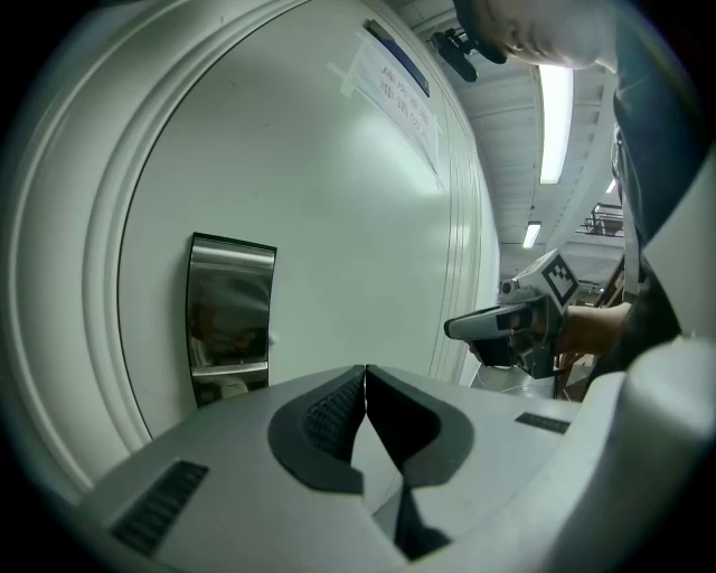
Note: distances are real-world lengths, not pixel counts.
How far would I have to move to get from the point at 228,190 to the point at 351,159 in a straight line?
15.4 cm
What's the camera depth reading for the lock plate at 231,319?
11.3 cm
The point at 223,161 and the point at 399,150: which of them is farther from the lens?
the point at 399,150
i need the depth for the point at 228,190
10.7 cm
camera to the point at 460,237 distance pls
53.1 cm
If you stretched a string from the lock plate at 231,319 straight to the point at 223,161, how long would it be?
13.1 cm
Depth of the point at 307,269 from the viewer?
16.8 cm
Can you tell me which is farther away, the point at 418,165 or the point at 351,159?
the point at 418,165
